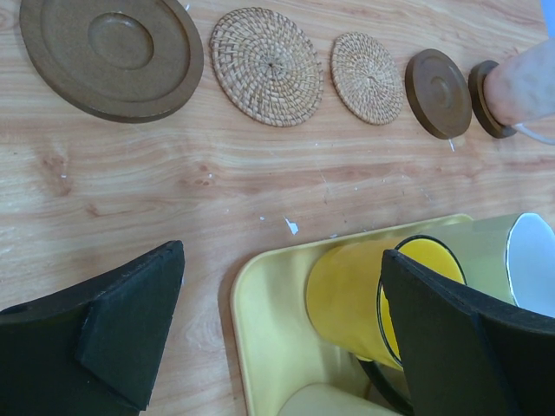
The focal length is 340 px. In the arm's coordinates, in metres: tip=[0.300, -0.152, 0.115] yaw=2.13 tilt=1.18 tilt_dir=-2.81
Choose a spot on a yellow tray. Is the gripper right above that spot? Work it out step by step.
Yellow tray: at (284, 357)
Where the gripper would land: (210, 267)
Error right in the image ≈ 0.062 m
Error up in the image ≈ -0.063 m
Image right, in the arm's axes = (cos(yaw), sin(yaw)) = (cos(2.13), sin(2.13)) = (-0.531, 0.848)
Image up, in the arm's axes = (-sin(yaw), cos(yaw)) = (-0.848, -0.531)
Move = error right × image right + error up × image up = 0.062 × (-0.531, 0.848) + (-0.063) × (-0.848, -0.531) = (0.021, 0.086) m
Target = tip + move = (0.300, -0.152) + (0.021, 0.086) = (0.321, -0.066) m
Length of the move = √(0.021² + 0.086²) = 0.089 m
Lined up (within 0.02 m)? 0.089 ≥ 0.02, so no
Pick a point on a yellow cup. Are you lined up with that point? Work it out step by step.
Yellow cup: at (348, 308)
Where the gripper would land: (210, 267)
Error right in the image ≈ 0.078 m
Error up in the image ≈ -0.025 m
Image right, in the arm's axes = (cos(yaw), sin(yaw)) = (cos(2.13), sin(2.13)) = (-0.531, 0.848)
Image up, in the arm's axes = (-sin(yaw), cos(yaw)) = (-0.848, -0.531)
Move = error right × image right + error up × image up = 0.078 × (-0.531, 0.848) + (-0.025) × (-0.848, -0.531) = (-0.020, 0.079) m
Target = tip + move = (0.300, -0.152) + (-0.020, 0.079) = (0.280, -0.073) m
Length of the move = √((-0.020)² + 0.079²) = 0.081 m
Lined up (within 0.02 m)? 0.081 ≥ 0.02, so no
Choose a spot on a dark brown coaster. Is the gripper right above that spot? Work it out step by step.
Dark brown coaster: at (124, 60)
Where the gripper would land: (210, 267)
Error right in the image ≈ -0.074 m
Error up in the image ≈ 0.132 m
Image right, in the arm's axes = (cos(yaw), sin(yaw)) = (cos(2.13), sin(2.13)) = (-0.531, 0.848)
Image up, in the arm's axes = (-sin(yaw), cos(yaw)) = (-0.848, -0.531)
Move = error right × image right + error up × image up = -0.074 × (-0.531, 0.848) + 0.132 × (-0.848, -0.531) = (-0.073, -0.133) m
Target = tip + move = (0.300, -0.152) + (-0.073, -0.133) = (0.227, -0.285) m
Length of the move = √((-0.073)² + (-0.133)²) = 0.152 m
Lined up (within 0.02 m)? 0.152 ≥ 0.02, so no
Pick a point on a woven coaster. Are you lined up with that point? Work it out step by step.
Woven coaster: at (266, 64)
Where the gripper would land: (210, 267)
Error right in the image ≈ 0.031 m
Error up in the image ≈ 0.170 m
Image right, in the arm's axes = (cos(yaw), sin(yaw)) = (cos(2.13), sin(2.13)) = (-0.531, 0.848)
Image up, in the arm's axes = (-sin(yaw), cos(yaw)) = (-0.848, -0.531)
Move = error right × image right + error up × image up = 0.031 × (-0.531, 0.848) + 0.170 × (-0.848, -0.531) = (-0.161, -0.064) m
Target = tip + move = (0.300, -0.152) + (-0.161, -0.064) = (0.139, -0.216) m
Length of the move = √((-0.161)² + (-0.064)²) = 0.173 m
Lined up (within 0.02 m)? 0.173 ≥ 0.02, so no
